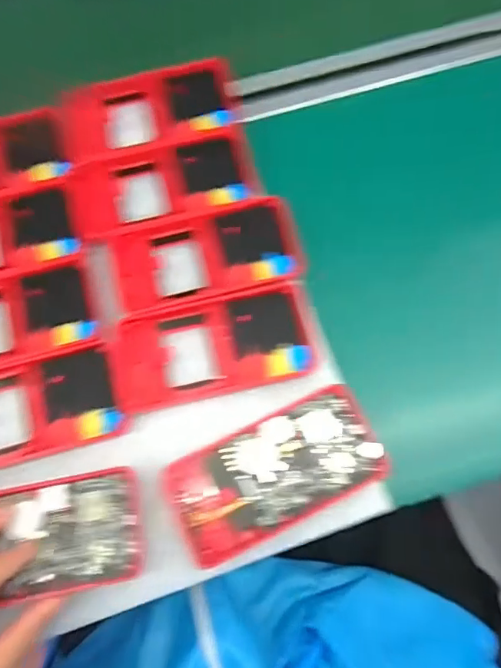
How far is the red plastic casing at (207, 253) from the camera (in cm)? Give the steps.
Opposite edges: (115, 272), (295, 231)
Actual span ≈ 12.3 cm
Apparent span = √((295 - 115)² + (272 - 231)²) = 185 px
Focal length ≈ 500 px
Depth = focal length × actual span / apparent span = 500 × 12.3 / 185 = 33.2 cm
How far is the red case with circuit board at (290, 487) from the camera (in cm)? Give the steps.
Opposite edges: (180, 523), (370, 428)
Actual span ≈ 12.5 cm
Apparent span = √((370 - 180)² + (523 - 428)²) = 212 px
Depth = focal length × actual span / apparent span = 500 × 12.5 / 212 = 29.5 cm
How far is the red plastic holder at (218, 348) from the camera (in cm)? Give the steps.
Opposite edges: (123, 367), (307, 326)
Actual span ≈ 12.1 cm
Apparent span = √((307 - 123)² + (367 - 326)²) = 189 px
Depth = focal length × actual span / apparent span = 500 × 12.1 / 189 = 32.0 cm
